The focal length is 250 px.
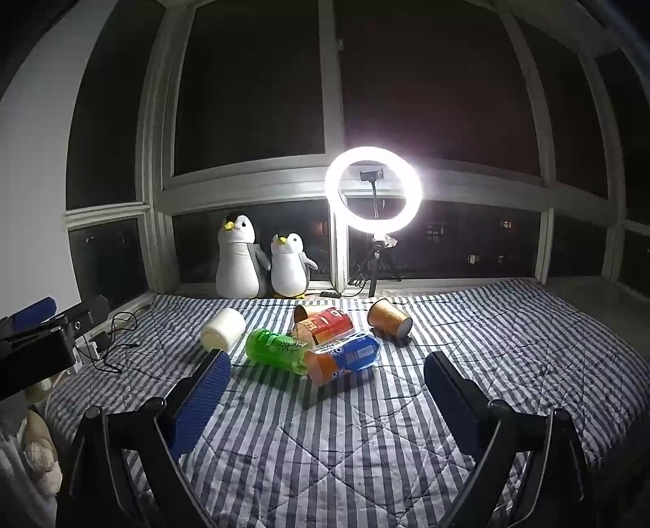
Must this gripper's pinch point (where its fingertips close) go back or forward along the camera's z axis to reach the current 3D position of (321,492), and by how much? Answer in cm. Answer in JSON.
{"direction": "forward", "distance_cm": 8.1}

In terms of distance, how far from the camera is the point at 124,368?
0.397 metres

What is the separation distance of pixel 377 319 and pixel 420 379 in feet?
0.598

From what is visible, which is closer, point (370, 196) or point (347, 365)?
point (347, 365)

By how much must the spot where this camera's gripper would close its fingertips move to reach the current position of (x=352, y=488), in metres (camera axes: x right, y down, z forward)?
(0.029, 0.201, 0.085)

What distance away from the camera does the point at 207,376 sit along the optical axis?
9.0cm

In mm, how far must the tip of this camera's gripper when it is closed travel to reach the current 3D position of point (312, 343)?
321

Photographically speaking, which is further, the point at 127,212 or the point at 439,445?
the point at 127,212

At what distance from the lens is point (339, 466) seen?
246 mm

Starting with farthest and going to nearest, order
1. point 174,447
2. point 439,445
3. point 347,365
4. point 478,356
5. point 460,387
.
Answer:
point 478,356, point 347,365, point 439,445, point 460,387, point 174,447

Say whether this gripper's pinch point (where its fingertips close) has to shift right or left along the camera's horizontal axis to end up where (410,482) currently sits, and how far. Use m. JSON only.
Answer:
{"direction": "right", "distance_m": 0.097}

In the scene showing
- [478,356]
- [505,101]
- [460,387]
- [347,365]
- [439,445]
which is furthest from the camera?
[505,101]

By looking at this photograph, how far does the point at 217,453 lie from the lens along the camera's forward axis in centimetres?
25.3

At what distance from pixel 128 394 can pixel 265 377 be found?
282 mm

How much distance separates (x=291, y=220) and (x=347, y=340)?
21.78 inches

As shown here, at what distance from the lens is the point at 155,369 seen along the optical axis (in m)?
0.414

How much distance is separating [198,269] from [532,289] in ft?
4.111

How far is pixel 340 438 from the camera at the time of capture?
29.1cm

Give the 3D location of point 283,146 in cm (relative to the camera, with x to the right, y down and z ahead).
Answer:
(-14.5, -45.5, 75.2)

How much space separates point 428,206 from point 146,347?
0.970 m

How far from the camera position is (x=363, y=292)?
83.7 cm

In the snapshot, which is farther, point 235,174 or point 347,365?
point 235,174

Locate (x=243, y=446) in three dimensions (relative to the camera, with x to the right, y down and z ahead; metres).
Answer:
(-0.112, 0.222, 0.272)

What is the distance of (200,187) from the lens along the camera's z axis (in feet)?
2.547

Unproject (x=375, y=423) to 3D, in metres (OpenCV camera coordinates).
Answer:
(0.071, 0.203, 0.314)

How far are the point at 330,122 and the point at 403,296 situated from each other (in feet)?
2.061

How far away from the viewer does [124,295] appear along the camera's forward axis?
72.4 centimetres
